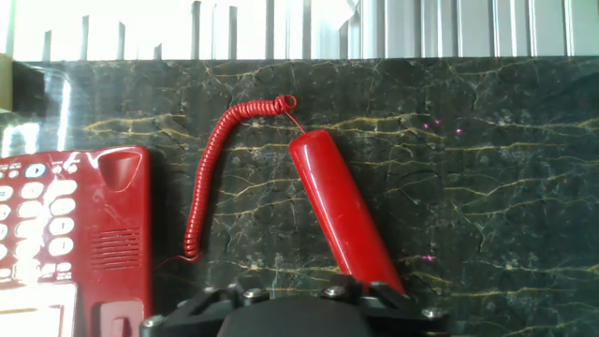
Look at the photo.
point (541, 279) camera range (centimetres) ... 43
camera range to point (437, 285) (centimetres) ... 43
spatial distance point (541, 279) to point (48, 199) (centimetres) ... 48
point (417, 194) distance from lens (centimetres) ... 43
